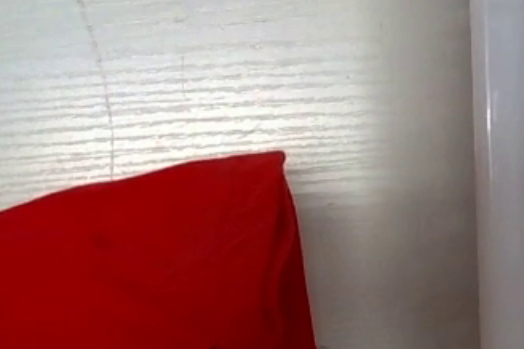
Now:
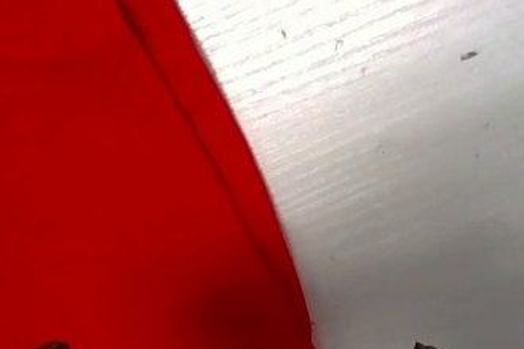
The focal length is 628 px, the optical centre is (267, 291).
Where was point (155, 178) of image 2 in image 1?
out of view
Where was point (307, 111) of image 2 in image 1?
out of view
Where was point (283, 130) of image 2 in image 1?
out of view
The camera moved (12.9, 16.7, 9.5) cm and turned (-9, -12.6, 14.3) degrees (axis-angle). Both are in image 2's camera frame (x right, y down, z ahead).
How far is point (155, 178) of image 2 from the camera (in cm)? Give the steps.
Match in image 1: out of view, so can't triangulate
Estimated depth ≈ 19.5 cm
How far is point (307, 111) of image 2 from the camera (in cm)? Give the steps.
Match in image 1: out of view, so can't triangulate
Estimated depth ≈ 18.2 cm
